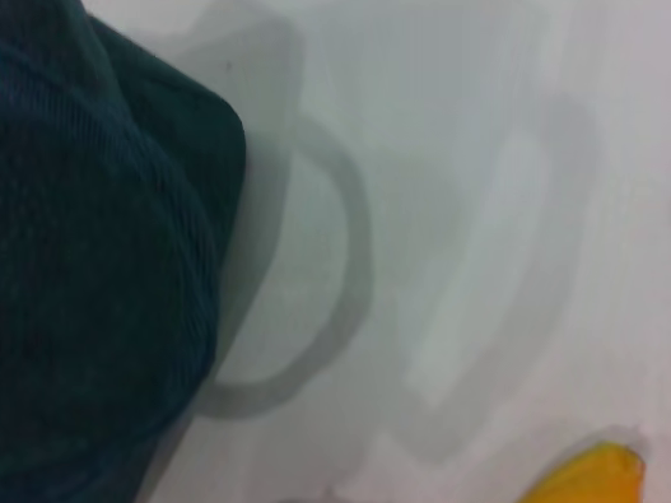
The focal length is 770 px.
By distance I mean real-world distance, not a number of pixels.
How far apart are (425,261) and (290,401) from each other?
7.4 cm

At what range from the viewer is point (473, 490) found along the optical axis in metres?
0.25

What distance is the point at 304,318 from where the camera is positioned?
30.0cm

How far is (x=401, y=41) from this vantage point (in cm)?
31.8

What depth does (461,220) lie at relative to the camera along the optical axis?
0.922 feet

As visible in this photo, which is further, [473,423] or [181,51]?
[181,51]

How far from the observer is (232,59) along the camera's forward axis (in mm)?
362

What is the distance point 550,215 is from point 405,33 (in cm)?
10.4

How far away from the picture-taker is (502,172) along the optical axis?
27.9cm

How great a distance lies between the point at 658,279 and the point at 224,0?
0.24 metres

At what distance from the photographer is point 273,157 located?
33.2 cm

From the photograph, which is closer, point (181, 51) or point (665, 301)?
point (665, 301)

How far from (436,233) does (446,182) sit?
20 millimetres

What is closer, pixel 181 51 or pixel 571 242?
pixel 571 242

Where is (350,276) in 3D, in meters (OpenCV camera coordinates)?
(0.006, 0.010, 0.296)

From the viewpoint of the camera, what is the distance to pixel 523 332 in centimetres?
25.8

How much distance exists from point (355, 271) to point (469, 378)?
61 millimetres

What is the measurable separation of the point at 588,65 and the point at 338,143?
101 mm

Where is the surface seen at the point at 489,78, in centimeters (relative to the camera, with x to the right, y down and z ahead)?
(5.9, -6.6, 29.4)

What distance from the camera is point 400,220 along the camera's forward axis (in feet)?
0.96

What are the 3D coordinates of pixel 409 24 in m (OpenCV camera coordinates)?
(0.031, -0.094, 0.319)
